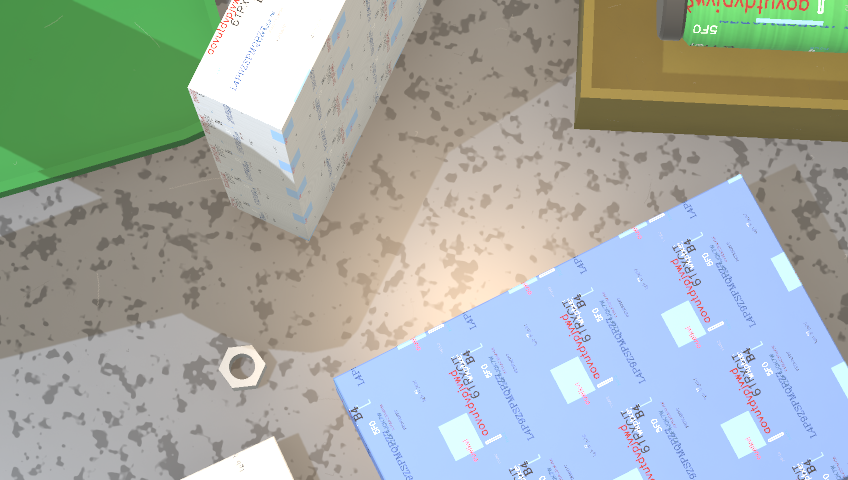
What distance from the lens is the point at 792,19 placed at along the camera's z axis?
1.500 metres

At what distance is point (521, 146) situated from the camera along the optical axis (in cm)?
155.3

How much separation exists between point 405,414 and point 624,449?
0.134 m

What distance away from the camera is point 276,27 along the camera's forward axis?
1.283 metres

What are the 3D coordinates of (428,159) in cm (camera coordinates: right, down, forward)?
(0.3, -5.2, 155.2)

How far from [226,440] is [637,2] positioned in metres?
0.388

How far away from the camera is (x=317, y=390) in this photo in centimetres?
152.0

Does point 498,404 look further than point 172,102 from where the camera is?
No

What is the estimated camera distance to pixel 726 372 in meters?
1.466

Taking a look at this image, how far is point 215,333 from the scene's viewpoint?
1.528 metres

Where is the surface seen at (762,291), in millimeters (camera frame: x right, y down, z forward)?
(207, 31, 1477)

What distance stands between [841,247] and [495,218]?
22.1 centimetres

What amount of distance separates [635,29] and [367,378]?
0.296m

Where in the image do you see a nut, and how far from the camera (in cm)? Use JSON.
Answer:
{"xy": [237, 354], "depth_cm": 151.2}

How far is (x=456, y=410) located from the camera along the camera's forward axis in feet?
4.798

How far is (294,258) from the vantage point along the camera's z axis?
5.047ft
